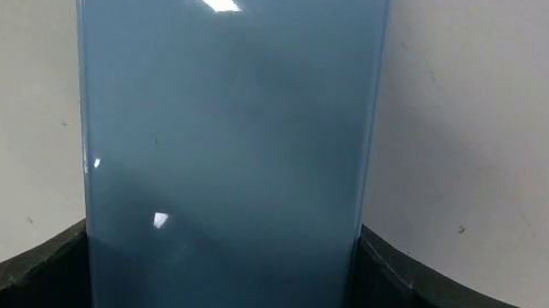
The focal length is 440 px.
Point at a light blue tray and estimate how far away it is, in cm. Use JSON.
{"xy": [232, 13], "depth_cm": 9.4}
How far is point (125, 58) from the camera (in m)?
0.099
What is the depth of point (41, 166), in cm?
19.4
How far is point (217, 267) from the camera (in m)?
0.109
